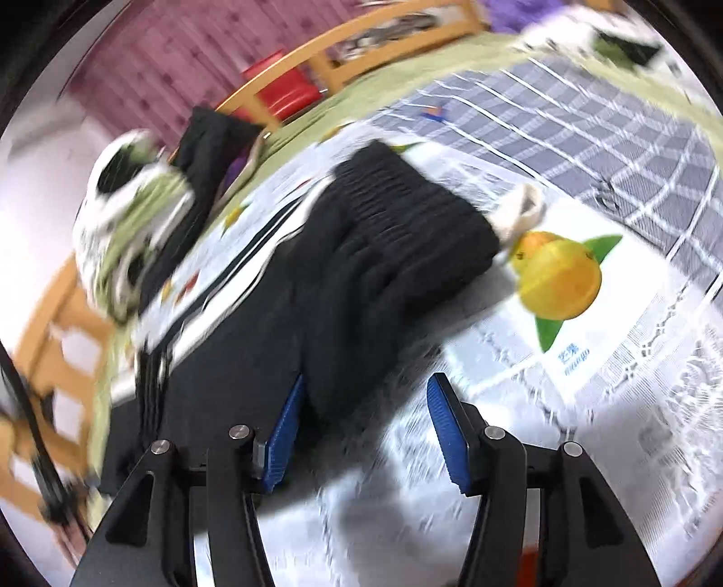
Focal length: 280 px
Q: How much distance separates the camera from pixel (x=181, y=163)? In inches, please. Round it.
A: 26 in
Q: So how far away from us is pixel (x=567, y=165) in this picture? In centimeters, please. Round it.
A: 16 cm
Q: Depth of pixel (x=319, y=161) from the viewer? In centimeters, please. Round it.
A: 41 cm
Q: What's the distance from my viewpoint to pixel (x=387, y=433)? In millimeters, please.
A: 131 mm
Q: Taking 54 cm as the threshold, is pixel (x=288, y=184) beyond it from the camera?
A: no
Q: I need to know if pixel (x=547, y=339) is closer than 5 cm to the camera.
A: no
